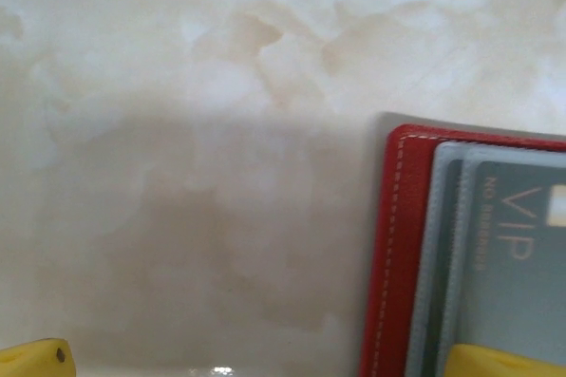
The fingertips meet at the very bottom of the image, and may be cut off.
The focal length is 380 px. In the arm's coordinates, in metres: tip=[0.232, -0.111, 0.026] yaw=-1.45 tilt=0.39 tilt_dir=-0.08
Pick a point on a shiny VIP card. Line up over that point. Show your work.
Shiny VIP card: at (505, 299)
Where the gripper would land: (254, 337)
Gap right in the image: about 0.067 m
Gap up in the image: about 0.014 m
Image right, in the arm's axes = (cos(yaw), sin(yaw)) = (cos(-1.45), sin(-1.45)) = (0.121, -0.993)
Image up, in the arm's axes = (-sin(yaw), cos(yaw)) = (0.993, 0.121)
Move = gap right * image right + gap up * image up = 0.067 * (0.121, -0.993) + 0.014 * (0.993, 0.121) = (0.022, -0.065) m
New position = tip + move = (0.232, -0.111) + (0.022, -0.065) = (0.254, -0.176) m
Length of the move = sqrt(0.022^2 + (-0.065)^2) = 0.069 m
Lined up to begin with (within 0.02 m)? 0.069 >= 0.02, so no
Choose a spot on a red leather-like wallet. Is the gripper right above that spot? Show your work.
Red leather-like wallet: at (412, 142)
Where the gripper would land: (254, 337)
Gap right in the image: about 0.042 m
Gap up in the image: about 0.056 m
Image right, in the arm's axes = (cos(yaw), sin(yaw)) = (cos(-1.45), sin(-1.45)) = (0.121, -0.993)
Image up, in the arm's axes = (-sin(yaw), cos(yaw)) = (0.993, 0.121)
Move = gap right * image right + gap up * image up = 0.042 * (0.121, -0.993) + 0.056 * (0.993, 0.121) = (0.061, -0.035) m
New position = tip + move = (0.232, -0.111) + (0.061, -0.035) = (0.293, -0.146) m
Length of the move = sqrt(0.061^2 + (-0.035)^2) = 0.070 m
Lined up (within 0.02 m)? 0.070 >= 0.02, so no
